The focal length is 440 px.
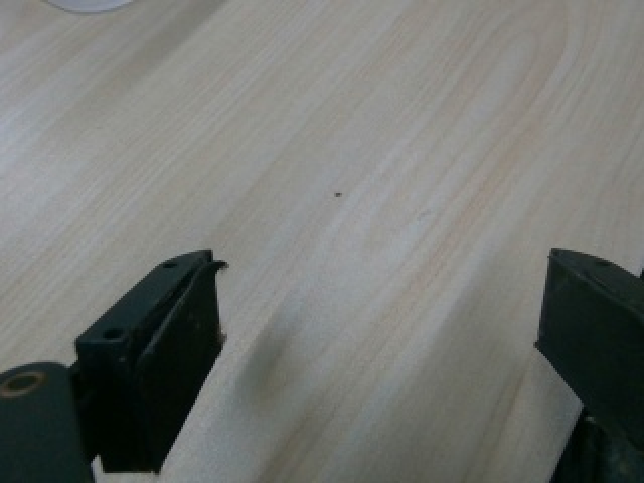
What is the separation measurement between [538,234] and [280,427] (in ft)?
0.283

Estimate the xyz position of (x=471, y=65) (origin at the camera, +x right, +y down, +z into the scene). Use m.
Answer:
(0.052, -0.061, 0.147)

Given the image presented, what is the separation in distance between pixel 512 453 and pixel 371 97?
4.46 inches

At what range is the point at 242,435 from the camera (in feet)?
0.358

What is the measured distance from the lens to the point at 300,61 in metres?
0.160

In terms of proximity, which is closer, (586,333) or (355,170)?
(586,333)

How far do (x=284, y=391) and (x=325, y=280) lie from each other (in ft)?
0.102

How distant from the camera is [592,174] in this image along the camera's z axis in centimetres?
12.4

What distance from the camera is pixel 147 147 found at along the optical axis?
153 millimetres

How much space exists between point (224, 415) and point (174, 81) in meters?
0.120

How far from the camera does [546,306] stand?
87mm

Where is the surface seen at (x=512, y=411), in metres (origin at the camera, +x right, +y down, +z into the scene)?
(0.046, 0.041, 0.102)

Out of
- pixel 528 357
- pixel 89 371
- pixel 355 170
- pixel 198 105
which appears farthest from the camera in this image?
pixel 198 105

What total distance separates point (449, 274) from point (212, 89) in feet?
0.350

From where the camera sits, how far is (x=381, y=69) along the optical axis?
0.152 meters

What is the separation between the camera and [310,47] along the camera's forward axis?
162 mm

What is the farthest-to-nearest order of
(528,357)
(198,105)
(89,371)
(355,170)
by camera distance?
(198,105), (355,170), (528,357), (89,371)

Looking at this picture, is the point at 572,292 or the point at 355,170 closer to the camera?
the point at 572,292

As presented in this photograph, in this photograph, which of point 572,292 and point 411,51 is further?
point 411,51

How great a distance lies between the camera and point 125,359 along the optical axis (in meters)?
0.062

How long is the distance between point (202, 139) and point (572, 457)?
0.140m

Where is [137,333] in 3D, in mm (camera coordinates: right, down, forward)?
(-27, 13, 66)

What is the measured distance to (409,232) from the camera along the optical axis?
0.411 ft
